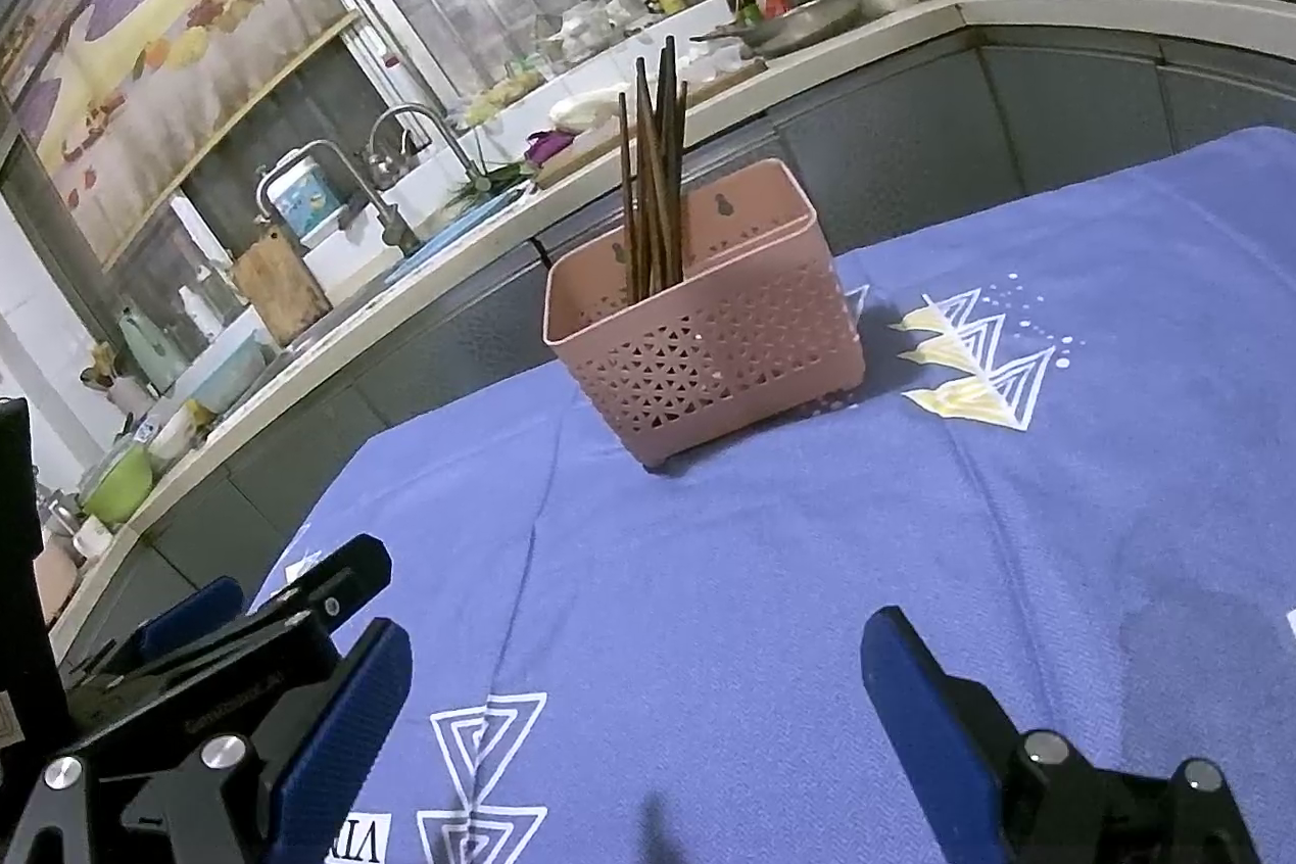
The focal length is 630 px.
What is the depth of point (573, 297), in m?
0.409
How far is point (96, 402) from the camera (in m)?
1.388
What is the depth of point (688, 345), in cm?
33.9
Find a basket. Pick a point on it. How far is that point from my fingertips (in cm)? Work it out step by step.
Where the fingertips would meet: pixel (638, 629), depth ≈ 12.9 cm
Basket: pixel (711, 342), depth ≈ 33.7 cm
Forward = object depth − fingertip depth = 33.7 − 12.9 = 20.8 cm
Right of the fingertips ≈ 4.1 cm
Down from the fingertips ≈ -9.9 cm
Straight-line distance = √(forward² + right² + down²) = √(20.8² + 4.1² + (-9.9)²) = 23.4 cm
